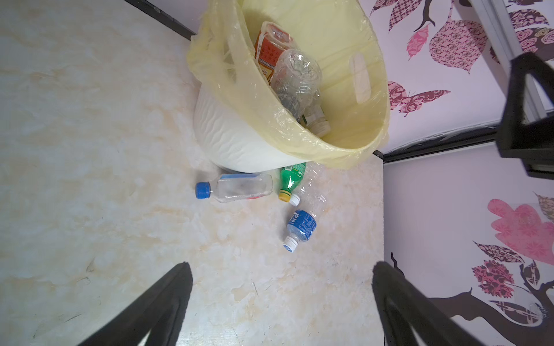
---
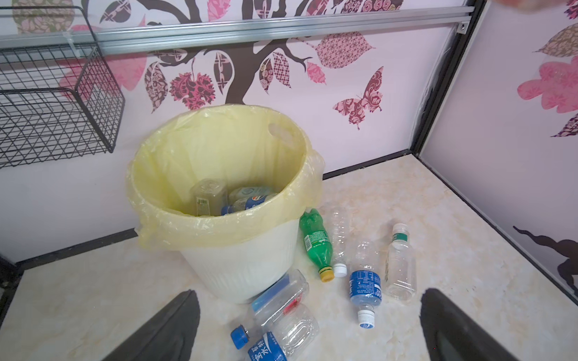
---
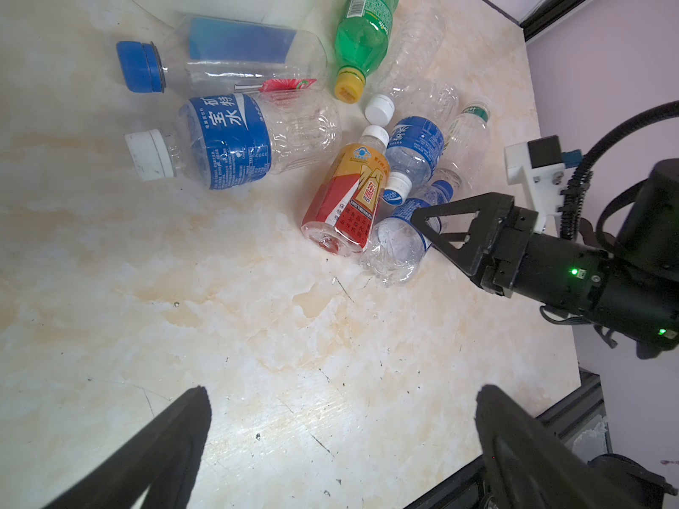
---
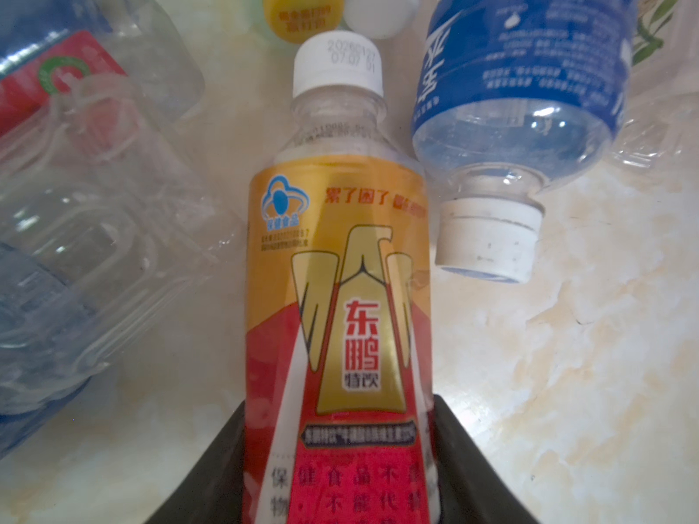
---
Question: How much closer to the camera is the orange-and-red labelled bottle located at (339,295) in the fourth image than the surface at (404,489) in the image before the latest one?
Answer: 25.1 cm

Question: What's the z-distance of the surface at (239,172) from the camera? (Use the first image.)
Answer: 44.8 cm

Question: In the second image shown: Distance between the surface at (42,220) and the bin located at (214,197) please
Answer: 39.5 cm

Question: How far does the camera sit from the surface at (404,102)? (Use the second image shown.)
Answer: 75.8 cm

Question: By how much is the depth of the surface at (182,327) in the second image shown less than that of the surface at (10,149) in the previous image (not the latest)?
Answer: 9.5 cm

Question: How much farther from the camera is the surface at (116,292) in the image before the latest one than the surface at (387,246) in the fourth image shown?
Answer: 13.6 cm

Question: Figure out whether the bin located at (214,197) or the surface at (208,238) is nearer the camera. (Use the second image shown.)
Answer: the surface at (208,238)

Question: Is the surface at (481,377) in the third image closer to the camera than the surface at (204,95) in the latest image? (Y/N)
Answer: N

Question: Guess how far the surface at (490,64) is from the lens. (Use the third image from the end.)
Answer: 58.0 cm

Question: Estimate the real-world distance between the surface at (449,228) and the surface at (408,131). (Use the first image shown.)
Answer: 34.2 cm

